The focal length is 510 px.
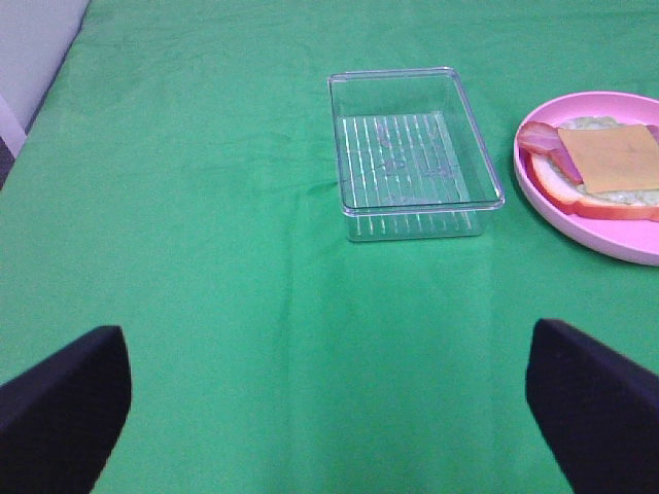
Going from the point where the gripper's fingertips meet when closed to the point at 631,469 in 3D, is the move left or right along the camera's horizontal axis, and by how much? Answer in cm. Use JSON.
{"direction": "right", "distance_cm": 5.1}

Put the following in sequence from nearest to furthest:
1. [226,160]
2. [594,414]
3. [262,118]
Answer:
[594,414]
[226,160]
[262,118]

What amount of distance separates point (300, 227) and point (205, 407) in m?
0.172

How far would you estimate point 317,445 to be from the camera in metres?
0.340

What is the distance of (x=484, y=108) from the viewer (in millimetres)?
565

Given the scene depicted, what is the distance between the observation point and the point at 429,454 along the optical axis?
1.102 feet

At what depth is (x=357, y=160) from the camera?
0.516 meters

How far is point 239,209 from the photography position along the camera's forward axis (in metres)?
0.474

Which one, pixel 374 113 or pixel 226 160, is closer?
pixel 226 160

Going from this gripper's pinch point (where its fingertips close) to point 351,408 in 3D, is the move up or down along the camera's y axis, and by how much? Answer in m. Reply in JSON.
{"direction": "down", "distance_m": 0.096}

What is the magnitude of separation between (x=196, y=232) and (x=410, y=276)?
7.62 inches

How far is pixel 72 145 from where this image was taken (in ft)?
1.745

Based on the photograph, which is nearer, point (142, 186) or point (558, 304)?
point (558, 304)

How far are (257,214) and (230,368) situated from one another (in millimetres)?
150

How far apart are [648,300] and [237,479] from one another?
33.9 centimetres

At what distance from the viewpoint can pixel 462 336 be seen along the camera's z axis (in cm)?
38.9

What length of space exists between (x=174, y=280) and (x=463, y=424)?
9.83 inches

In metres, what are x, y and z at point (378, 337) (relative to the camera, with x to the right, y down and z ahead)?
(0.039, 0.086, 0.389)

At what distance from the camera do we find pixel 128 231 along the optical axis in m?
0.459

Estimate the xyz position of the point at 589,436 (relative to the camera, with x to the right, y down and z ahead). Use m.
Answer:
(0.050, 0.041, 0.098)

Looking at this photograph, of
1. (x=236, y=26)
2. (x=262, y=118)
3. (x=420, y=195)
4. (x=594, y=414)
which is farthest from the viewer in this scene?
(x=236, y=26)

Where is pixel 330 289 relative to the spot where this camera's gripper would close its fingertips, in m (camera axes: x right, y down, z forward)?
(0.002, 0.022, 0.296)

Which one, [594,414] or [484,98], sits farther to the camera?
[484,98]

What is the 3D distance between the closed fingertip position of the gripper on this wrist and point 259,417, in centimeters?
25.7

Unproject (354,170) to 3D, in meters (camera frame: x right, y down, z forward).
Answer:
(0.027, -0.054, 0.506)

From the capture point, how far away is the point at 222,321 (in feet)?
1.311

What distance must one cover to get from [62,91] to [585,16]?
670 millimetres
